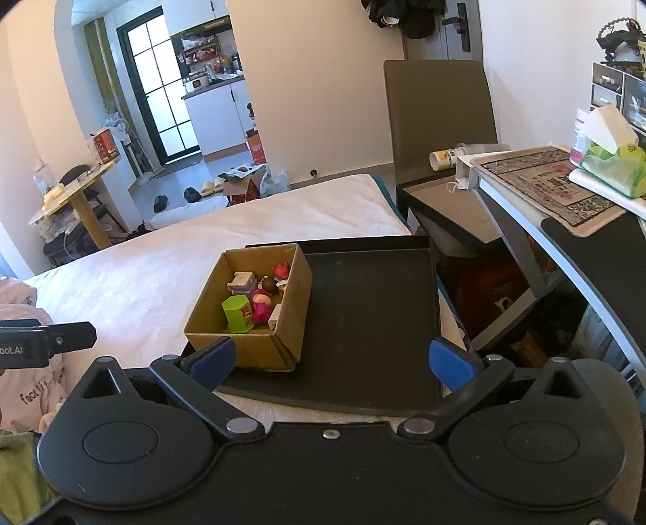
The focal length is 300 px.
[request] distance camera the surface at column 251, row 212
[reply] 30.2 inches
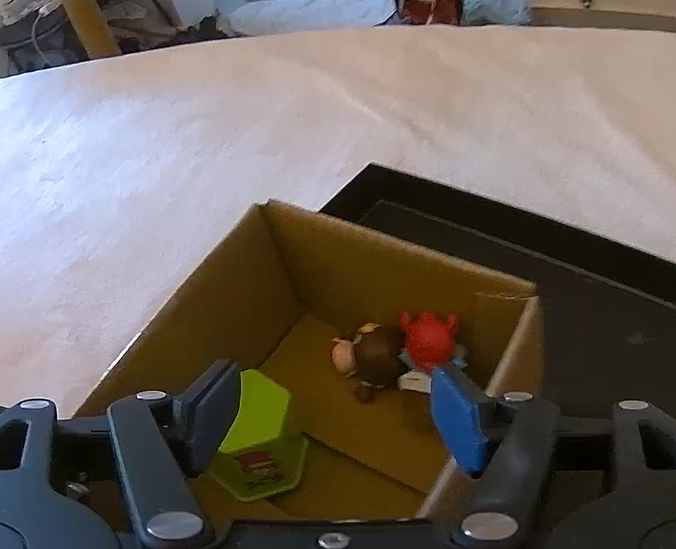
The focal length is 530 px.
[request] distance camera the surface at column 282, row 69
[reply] 20.7 inches
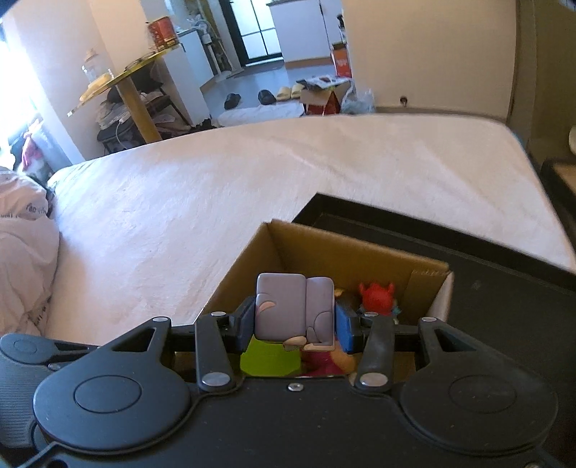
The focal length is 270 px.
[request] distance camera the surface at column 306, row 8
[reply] 61.3 inches
